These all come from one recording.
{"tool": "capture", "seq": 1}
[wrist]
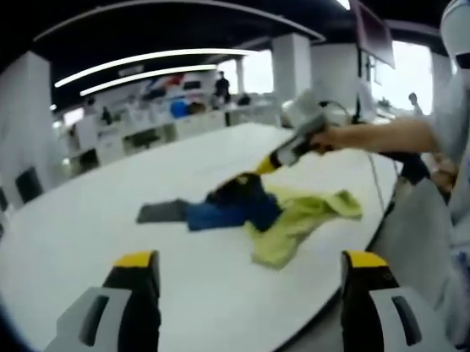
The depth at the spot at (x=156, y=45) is 353.5 centimeters.
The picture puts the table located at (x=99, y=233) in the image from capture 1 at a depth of 39.0 centimeters.
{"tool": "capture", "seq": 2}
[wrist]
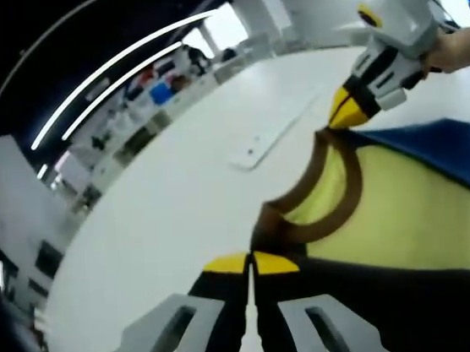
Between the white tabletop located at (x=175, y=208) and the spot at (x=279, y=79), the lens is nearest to the white tabletop located at (x=175, y=208).
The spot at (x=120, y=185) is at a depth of 53.6 centimeters.
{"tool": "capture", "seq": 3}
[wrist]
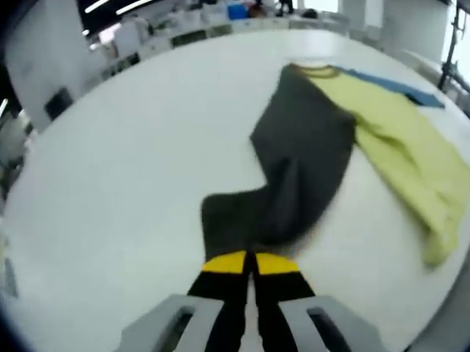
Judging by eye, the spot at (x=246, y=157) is 20.5 centimeters from the camera.
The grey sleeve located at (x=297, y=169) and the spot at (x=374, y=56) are 79.9 centimeters apart.
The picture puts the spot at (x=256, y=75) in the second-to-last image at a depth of 65.9 centimeters.
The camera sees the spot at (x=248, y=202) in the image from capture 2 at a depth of 21.2 centimeters.
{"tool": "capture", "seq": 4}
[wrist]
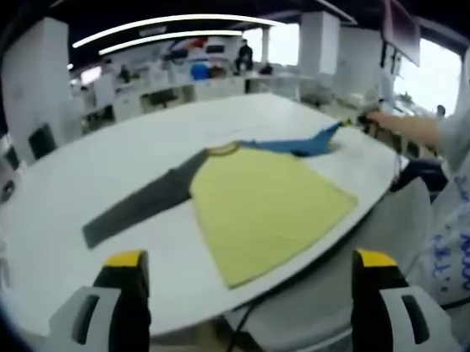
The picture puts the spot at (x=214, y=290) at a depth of 25.0 centimeters.
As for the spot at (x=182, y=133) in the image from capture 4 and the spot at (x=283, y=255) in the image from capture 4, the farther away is the spot at (x=182, y=133) in the image from capture 4.
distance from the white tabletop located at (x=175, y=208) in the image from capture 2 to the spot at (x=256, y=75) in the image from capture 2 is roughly 63.0 centimeters
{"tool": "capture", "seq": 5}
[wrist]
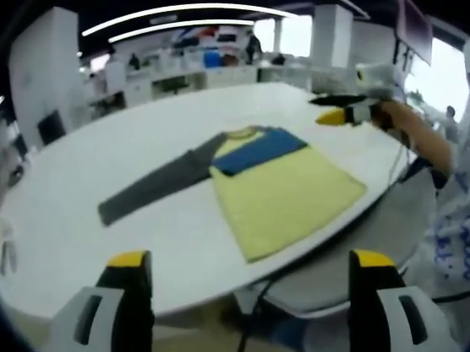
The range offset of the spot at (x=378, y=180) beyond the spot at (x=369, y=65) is 20.9 centimeters.
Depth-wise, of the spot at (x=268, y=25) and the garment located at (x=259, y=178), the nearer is the garment located at (x=259, y=178).
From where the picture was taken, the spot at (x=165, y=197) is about 40.2 centimeters away.
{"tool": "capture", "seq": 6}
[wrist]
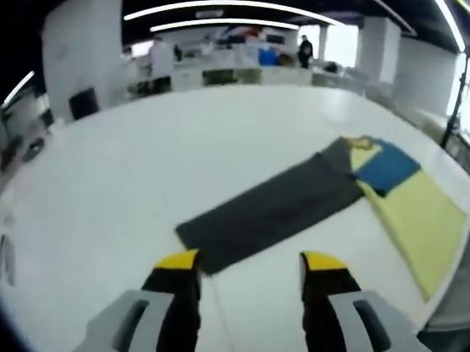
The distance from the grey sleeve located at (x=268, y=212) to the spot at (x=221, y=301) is 14.3 centimeters.
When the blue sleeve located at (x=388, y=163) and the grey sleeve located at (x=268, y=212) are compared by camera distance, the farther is the blue sleeve.
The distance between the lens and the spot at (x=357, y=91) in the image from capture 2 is 14.3 centimeters.
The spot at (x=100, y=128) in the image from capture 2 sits 519.3 centimeters from the camera.
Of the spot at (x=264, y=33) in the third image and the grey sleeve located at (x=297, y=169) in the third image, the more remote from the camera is the spot at (x=264, y=33) in the third image.
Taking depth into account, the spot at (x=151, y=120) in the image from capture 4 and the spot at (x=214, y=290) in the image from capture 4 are 96.3 centimeters apart.
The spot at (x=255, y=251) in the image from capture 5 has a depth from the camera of 29.6 centimeters.
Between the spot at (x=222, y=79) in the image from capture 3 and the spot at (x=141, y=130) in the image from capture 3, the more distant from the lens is the spot at (x=222, y=79) in the image from capture 3.
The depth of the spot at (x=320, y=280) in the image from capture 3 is 11.7 centimeters.
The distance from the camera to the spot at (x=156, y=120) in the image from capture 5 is 77.3 centimeters.
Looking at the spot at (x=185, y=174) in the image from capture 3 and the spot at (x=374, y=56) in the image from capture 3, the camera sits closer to the spot at (x=185, y=174) in the image from capture 3.
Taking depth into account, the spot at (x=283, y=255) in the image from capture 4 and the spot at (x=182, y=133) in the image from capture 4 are 64.2 centimeters apart.
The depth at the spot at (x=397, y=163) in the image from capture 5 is 48.6 centimeters.
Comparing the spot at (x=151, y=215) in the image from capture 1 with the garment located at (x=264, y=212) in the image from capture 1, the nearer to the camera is the garment located at (x=264, y=212) in the image from capture 1.
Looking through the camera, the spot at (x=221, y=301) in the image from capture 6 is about 16.1 centimeters away.
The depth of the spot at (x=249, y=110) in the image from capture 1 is 269.4 centimeters.
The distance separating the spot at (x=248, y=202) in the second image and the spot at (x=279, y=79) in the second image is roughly 46.3 centimeters.
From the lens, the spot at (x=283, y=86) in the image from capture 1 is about 433.4 centimeters away.
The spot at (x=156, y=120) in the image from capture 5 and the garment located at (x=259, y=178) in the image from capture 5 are 61.6 centimeters apart.
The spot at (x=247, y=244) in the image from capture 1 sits 35.0 centimeters from the camera.
